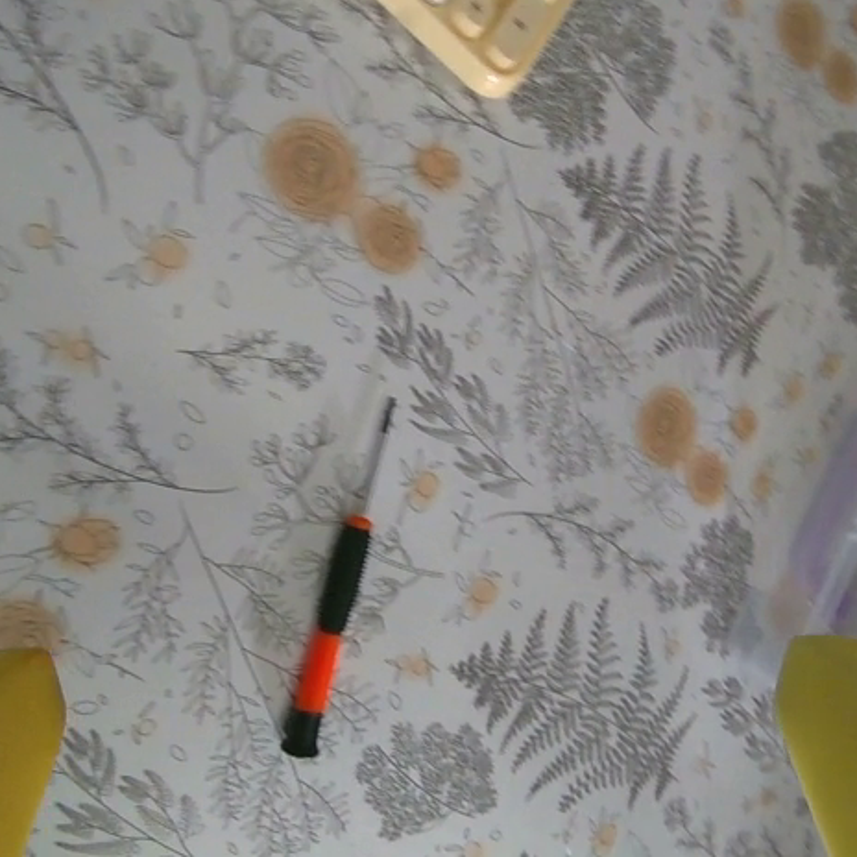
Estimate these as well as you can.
Question: If the robot picked up the screwdriver at (x=351, y=547), would it need to carry it left or right to reach the calculator at (x=486, y=21)? Format: JSON
Answer: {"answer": "right"}

Question: Ignoring horizontal offset, is the screwdriver at (x=351, y=547) down or up from the calculator at (x=486, y=21) in the frame? Format: JSON
Answer: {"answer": "down"}

Question: Would advancing the gripper 8.7 cm along its pointing direction carry the fingertips beyond the point level with the screwdriver at (x=351, y=547)? Format: JSON
Answer: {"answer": false}

